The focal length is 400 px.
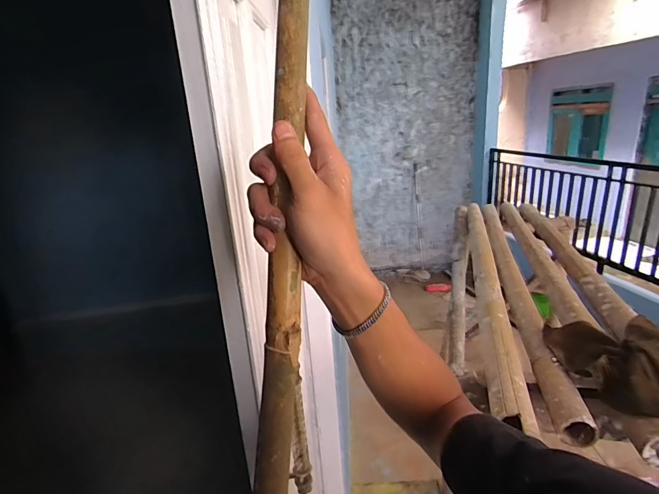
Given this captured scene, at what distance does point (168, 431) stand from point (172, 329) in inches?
23.30

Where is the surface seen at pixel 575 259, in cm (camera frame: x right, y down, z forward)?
(80.7, 4.1, 125.5)

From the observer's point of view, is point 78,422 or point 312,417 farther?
point 78,422

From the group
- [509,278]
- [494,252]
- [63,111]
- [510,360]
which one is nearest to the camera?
[510,360]

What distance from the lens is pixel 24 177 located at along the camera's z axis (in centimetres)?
228.6

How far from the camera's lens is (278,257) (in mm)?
314

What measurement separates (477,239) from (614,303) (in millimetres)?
631

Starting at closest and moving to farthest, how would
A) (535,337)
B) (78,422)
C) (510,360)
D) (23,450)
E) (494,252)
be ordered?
(510,360) < (535,337) < (494,252) < (23,450) < (78,422)

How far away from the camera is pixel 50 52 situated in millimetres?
2119

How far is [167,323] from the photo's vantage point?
98.60 inches

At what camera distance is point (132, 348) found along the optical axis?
2.541 meters

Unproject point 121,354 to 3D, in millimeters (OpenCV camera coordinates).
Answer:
(-1259, 660, 2508)

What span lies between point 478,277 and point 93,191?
7.571 feet

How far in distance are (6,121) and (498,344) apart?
2.574m

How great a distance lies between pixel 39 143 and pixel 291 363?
257.1 centimetres

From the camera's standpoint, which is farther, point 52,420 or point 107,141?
point 107,141

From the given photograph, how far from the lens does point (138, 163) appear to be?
8.205ft

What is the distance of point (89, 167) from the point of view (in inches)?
94.72

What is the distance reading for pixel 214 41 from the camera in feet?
1.339

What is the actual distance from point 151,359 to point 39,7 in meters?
1.858

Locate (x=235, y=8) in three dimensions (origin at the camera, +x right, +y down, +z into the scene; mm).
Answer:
(-136, -351, 594)

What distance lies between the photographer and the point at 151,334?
240.4 centimetres

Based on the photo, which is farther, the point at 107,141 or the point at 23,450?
the point at 107,141
